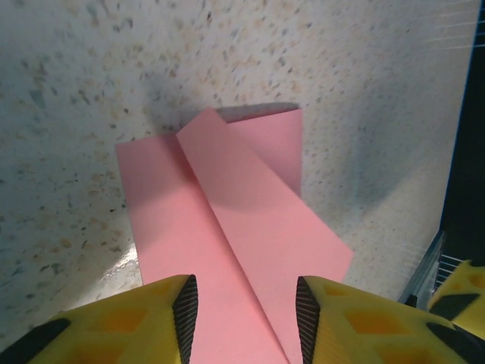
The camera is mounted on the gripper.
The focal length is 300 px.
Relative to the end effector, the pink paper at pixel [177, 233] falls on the left.
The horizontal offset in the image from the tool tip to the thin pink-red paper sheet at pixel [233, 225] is 0.6 cm left.
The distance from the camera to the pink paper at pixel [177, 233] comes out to 11.3 cm.
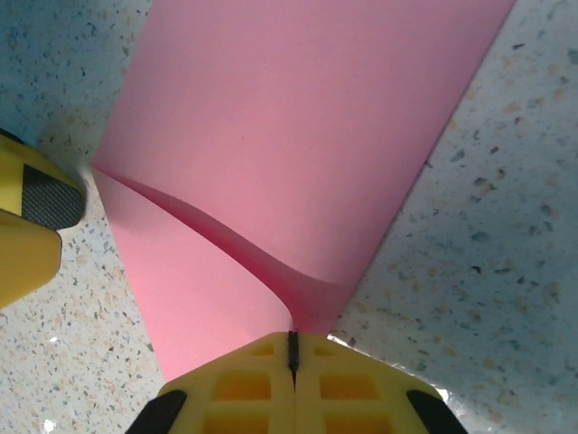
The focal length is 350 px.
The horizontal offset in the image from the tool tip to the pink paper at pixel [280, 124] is 0.4 cm left.
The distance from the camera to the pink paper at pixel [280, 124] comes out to 10.3 cm.
